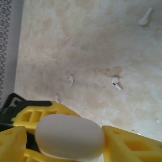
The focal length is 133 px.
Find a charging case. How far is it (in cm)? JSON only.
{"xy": [69, 136], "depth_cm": 7.3}
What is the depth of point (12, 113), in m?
0.124
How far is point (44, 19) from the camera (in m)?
0.516
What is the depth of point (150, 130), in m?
0.249
